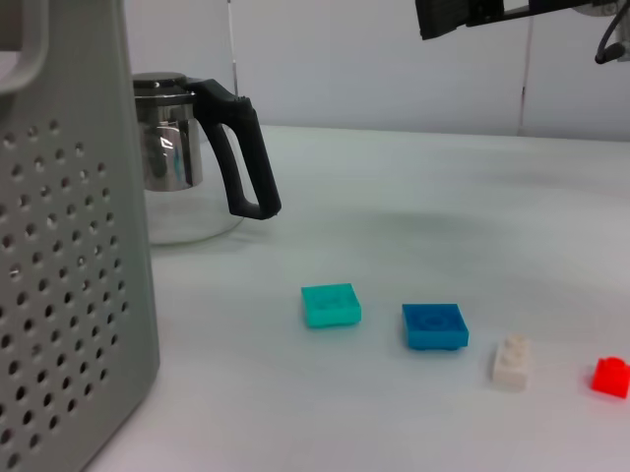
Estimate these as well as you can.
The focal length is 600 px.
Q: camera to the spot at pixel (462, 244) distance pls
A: 45.8 cm
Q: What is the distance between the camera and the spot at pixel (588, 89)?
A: 73.3 cm
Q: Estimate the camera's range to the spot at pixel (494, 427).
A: 26.9 cm
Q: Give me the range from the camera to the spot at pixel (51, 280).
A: 21.2 cm
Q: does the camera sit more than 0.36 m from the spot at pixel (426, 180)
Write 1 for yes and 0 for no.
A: 1
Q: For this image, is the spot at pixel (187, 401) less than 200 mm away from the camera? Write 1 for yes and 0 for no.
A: 0
